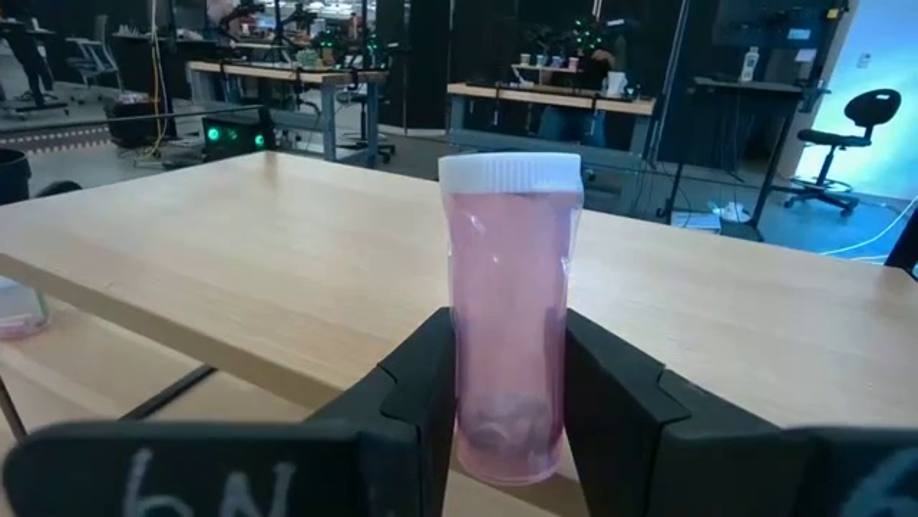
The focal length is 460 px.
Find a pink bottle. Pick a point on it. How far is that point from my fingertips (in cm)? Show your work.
Where the fingertips would meet: pixel (503, 333), depth ≈ 10.9 cm
Pink bottle: pixel (511, 323), depth ≈ 8.4 cm
Ahead = object depth - fingertip depth = 8.4 - 10.9 = -2.5 cm
Right of the fingertips ≈ -0.1 cm
Down from the fingertips ≈ -0.6 cm
Total distance = √(ahead² + right² + down²) = √((-2.5)² + (-0.1)² + (-0.6)²) = 2.6 cm
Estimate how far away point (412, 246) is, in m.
0.21
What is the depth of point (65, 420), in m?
0.29
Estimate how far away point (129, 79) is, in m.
3.94
